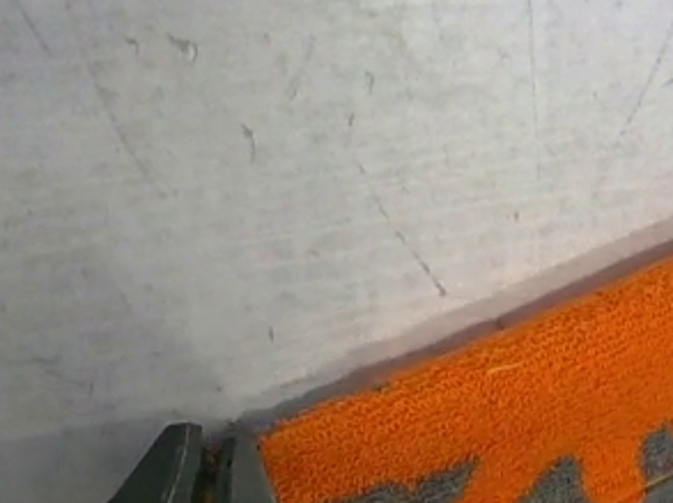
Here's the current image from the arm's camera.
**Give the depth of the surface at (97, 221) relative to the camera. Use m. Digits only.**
0.135

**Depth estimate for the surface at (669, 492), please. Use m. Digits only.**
0.194

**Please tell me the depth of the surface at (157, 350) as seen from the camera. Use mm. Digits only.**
143

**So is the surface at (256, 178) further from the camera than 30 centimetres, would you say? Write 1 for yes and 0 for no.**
0

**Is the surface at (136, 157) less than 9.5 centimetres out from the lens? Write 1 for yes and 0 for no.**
0

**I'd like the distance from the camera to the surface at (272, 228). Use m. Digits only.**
0.149

